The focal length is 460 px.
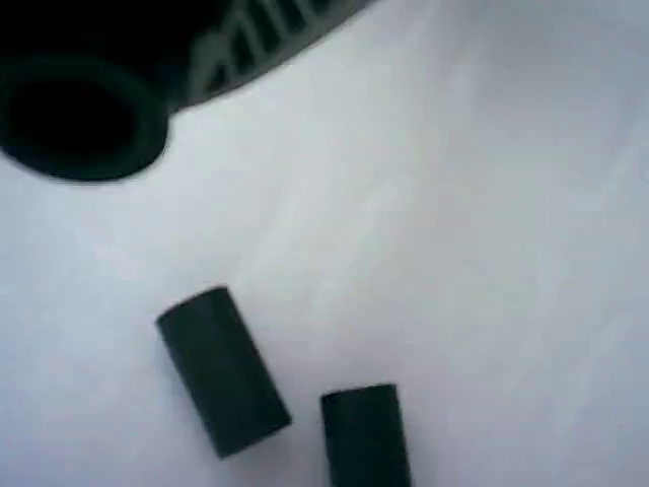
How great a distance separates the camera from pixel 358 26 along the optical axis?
240 mm

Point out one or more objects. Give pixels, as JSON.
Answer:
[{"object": "held sleeve", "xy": [76, 116]}]

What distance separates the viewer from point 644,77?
0.817 feet
